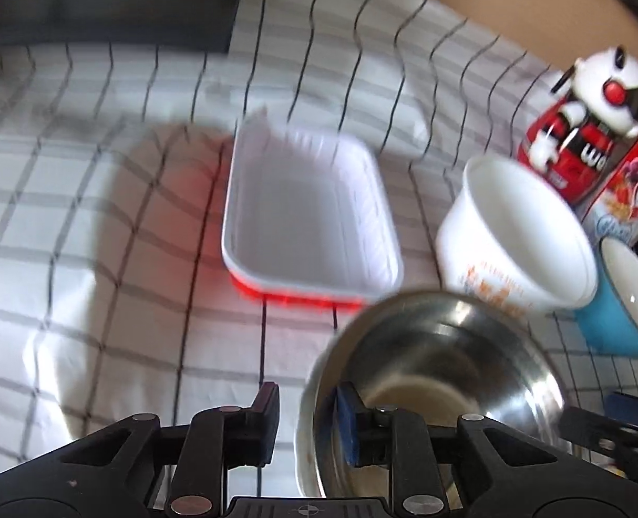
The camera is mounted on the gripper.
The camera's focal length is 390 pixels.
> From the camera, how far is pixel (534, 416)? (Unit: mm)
Approximately 178 mm.
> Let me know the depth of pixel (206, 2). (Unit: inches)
The depth is 9 in.
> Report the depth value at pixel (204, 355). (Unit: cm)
Approximately 22 cm.
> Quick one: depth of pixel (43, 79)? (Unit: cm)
30 cm, roughly.
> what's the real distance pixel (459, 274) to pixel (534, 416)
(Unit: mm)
approx 135 mm
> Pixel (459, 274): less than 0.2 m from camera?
No.
